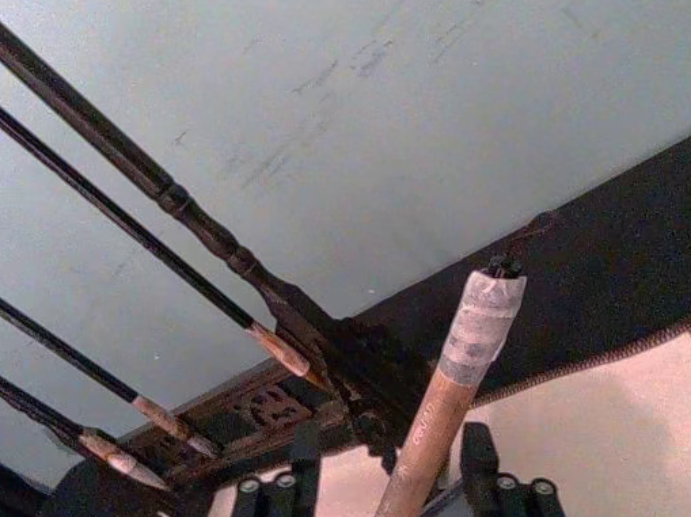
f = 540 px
* **Euclidean distance point x=182, y=467 to the handle near x=433, y=421:** 298 mm.
* **point x=124, y=7 to point x=330, y=187 straight line:** 188 mm.
* **depth of the handle near x=433, y=421:** 161 mm.
* **point x=135, y=482 z-depth:** 415 mm.
* **closer: point x=367, y=231 or point x=539, y=80:** Point x=539, y=80.
